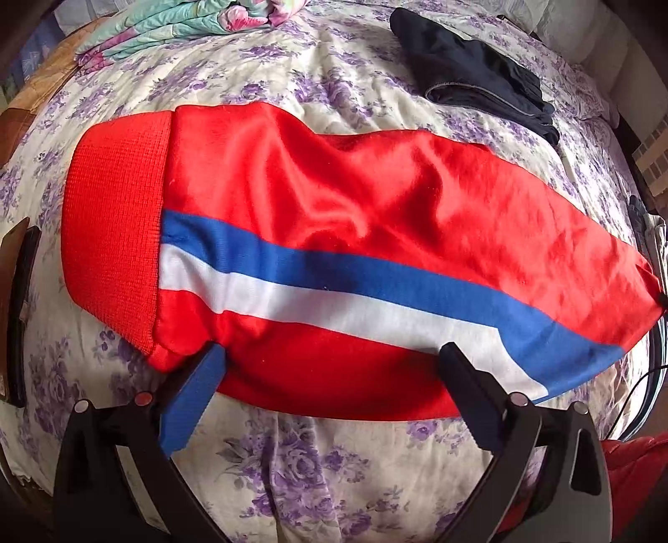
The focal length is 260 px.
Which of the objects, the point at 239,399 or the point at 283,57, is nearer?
the point at 239,399

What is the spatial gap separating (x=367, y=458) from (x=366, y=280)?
0.285 feet

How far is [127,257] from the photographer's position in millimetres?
65

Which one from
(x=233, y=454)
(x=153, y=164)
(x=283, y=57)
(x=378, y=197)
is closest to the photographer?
(x=153, y=164)

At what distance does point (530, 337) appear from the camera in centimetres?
11.8

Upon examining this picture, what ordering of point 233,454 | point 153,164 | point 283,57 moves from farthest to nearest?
point 283,57, point 233,454, point 153,164

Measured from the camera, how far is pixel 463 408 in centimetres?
8.0

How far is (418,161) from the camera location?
12.9 cm

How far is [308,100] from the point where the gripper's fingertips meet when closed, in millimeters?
187

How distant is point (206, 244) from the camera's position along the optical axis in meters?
0.081

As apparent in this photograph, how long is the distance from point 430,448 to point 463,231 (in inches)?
4.68

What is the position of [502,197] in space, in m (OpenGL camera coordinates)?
(0.114, 0.051, -0.138)

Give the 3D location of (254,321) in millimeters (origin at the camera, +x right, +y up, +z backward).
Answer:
(-32, -20, -101)

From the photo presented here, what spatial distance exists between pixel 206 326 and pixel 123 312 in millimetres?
34

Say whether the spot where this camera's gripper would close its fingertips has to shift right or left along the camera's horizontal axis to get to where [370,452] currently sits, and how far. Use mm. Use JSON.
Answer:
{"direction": "right", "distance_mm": 19}

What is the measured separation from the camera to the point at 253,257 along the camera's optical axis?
3.85 inches

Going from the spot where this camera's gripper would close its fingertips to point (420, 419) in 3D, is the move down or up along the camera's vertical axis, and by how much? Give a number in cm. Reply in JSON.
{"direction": "down", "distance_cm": 3.8}

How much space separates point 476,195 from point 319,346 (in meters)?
0.126

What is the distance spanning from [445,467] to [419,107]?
28.1 cm

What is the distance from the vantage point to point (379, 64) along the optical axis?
222 millimetres

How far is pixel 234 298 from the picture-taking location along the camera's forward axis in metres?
0.094

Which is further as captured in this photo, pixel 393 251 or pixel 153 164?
pixel 393 251

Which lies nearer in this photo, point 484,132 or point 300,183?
point 300,183

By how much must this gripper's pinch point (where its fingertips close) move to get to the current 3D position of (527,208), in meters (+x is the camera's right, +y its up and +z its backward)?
(0.144, 0.083, -0.012)

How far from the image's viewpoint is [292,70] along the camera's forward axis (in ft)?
0.603

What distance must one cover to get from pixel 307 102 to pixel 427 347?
0.197m

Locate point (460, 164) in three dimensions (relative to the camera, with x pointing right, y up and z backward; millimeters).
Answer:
(80, 68, -134)
